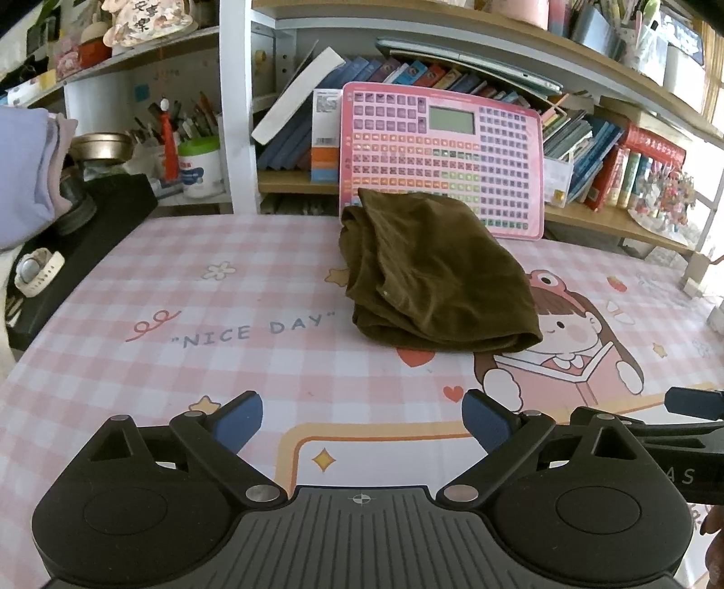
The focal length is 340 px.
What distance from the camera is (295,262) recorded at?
14.82 inches

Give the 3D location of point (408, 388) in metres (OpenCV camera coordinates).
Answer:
(0.034, 0.058, 0.250)

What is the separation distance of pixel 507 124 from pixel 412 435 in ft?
1.484

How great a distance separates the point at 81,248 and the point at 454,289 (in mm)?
463

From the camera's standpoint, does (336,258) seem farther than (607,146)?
No

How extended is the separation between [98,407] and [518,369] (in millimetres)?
358

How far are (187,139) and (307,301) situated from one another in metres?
0.474

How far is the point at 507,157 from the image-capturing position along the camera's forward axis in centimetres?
42.8

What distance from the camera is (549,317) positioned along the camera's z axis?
325 millimetres

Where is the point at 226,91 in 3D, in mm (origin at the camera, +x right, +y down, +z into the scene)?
(-182, -295, 355)

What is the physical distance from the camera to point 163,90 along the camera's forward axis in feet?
1.849

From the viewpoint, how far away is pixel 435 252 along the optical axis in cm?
30.9

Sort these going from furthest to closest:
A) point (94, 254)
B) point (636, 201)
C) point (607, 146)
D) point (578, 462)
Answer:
point (636, 201) > point (607, 146) > point (94, 254) > point (578, 462)

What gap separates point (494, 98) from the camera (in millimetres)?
415

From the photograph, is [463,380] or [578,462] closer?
[578,462]

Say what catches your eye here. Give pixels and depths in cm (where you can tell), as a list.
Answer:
- pink button board (452, 149): 42.1 cm
- olive-brown folded garment (434, 276): 29.7 cm
- white watch (34, 272)

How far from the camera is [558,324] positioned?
1.043ft

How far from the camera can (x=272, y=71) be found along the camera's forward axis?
52.8 cm
